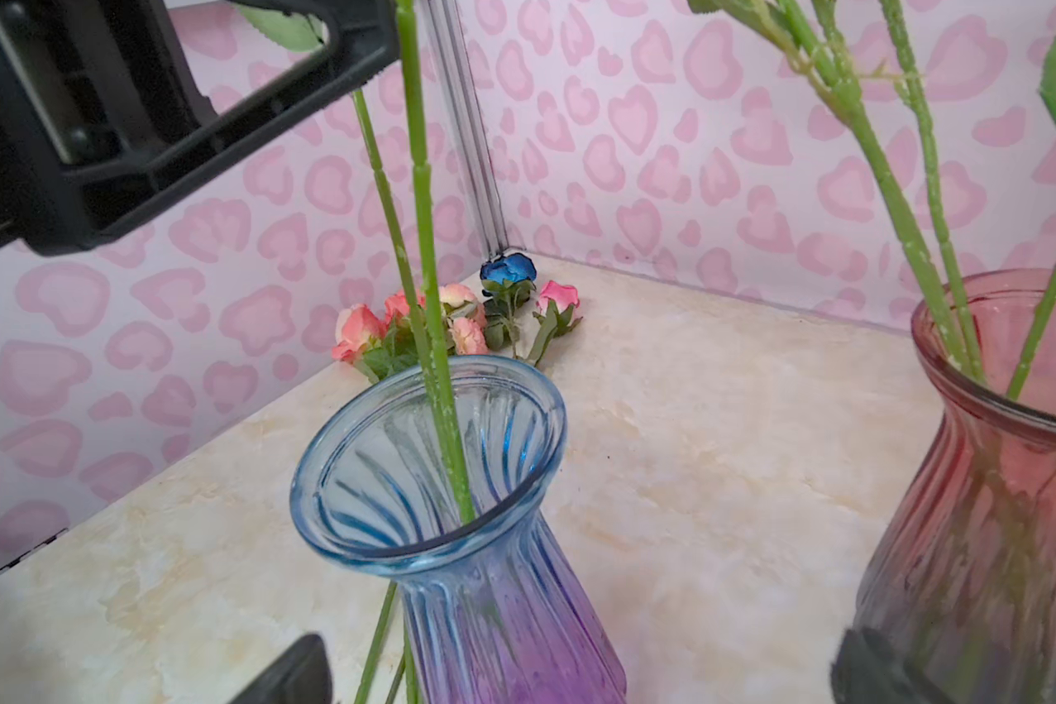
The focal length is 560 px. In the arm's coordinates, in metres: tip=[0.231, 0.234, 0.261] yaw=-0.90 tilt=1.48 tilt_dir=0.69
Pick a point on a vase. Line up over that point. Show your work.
Vase: at (517, 665)
Spot straight below the gripper: below the image
Offset right in the image ≈ -0.048 m
Offset up in the image ≈ 0.074 m
Image right, in the arm's axes = (cos(yaw), sin(yaw)) = (cos(-0.90), sin(-0.90)) = (0.622, -0.783)
Image up, in the arm's axes = (-sin(yaw), cos(yaw)) = (0.783, 0.622)
Move = offset right × image right + offset up × image up = -0.048 × (0.622, -0.783) + 0.074 × (0.783, 0.622) = (0.028, 0.084) m
New position = tip + move = (0.231, 0.234) + (0.028, 0.084) = (0.259, 0.318) m
Length of the move = √(0.028² + 0.084²) = 0.089 m
Lined up to begin with (within 0.02 m)? 0.089 ≥ 0.02, so no
